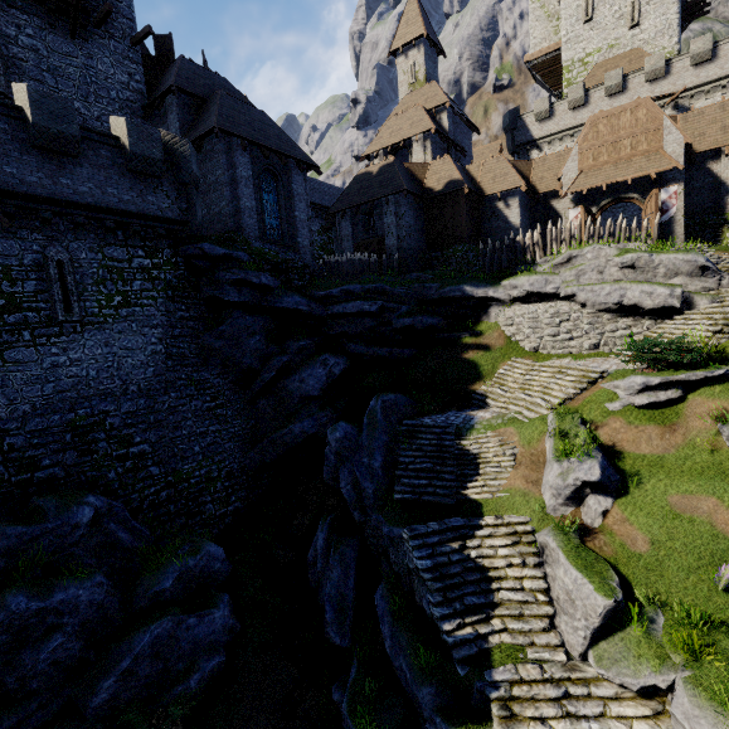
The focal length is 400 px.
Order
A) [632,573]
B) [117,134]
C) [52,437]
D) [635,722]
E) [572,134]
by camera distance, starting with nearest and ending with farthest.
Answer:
[635,722]
[632,573]
[52,437]
[117,134]
[572,134]

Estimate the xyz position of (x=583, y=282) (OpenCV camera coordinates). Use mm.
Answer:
(10880, -4022, 20077)

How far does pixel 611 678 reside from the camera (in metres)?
8.76

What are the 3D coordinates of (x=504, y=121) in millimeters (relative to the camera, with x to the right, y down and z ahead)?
(14556, -25167, 42693)

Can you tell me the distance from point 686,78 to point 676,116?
11.8 metres

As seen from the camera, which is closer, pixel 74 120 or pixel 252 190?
pixel 74 120

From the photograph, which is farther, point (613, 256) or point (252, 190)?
point (252, 190)

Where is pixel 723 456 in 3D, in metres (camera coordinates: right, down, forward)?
(10.49, 2.70, 11.62)

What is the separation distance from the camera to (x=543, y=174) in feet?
102

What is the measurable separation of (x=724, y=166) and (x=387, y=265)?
69.2 ft

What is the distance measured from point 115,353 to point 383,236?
19.3m

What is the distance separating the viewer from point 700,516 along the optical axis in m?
10.7

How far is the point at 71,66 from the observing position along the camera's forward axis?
20006 millimetres

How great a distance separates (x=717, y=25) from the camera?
64698 millimetres

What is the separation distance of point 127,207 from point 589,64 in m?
48.3

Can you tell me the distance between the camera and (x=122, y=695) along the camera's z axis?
11.1 metres

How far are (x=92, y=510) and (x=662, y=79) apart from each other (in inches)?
1958

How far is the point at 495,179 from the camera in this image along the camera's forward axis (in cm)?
3008

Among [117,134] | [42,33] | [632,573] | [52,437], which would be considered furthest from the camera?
[42,33]

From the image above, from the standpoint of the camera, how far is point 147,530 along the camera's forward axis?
15.1 meters

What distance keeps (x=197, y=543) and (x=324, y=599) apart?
5157mm

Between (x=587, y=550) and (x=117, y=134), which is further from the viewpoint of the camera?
(x=117, y=134)

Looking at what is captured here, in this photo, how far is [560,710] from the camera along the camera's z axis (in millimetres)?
8752
